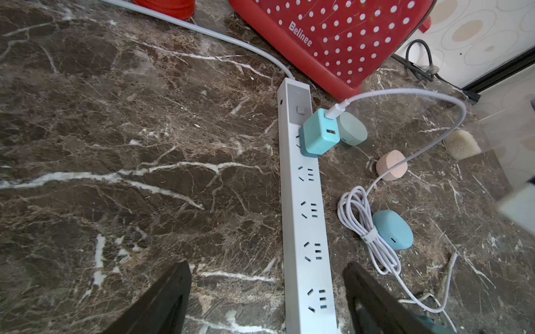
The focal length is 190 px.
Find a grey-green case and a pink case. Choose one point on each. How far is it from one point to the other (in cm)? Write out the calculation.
Grey-green case: at (352, 130), depth ≈ 30.6 cm
Pink case: at (391, 164), depth ≈ 31.3 cm
Offset in the image plane ≈ 8.6 cm
Depth offset = 31.3 - 30.6 = 0.7 cm
Distance = √(offset in the image plane² + depth offset²) = √(8.6² + 0.7²) = 8.6 cm
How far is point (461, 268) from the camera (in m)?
0.330
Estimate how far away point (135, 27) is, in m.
0.251
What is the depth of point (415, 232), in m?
0.318
